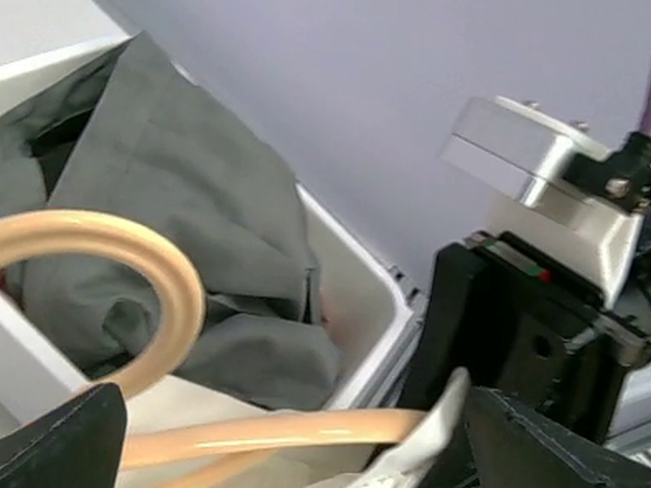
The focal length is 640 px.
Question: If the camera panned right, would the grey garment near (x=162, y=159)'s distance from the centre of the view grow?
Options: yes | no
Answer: yes

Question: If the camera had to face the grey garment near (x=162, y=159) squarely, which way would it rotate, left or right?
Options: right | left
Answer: left

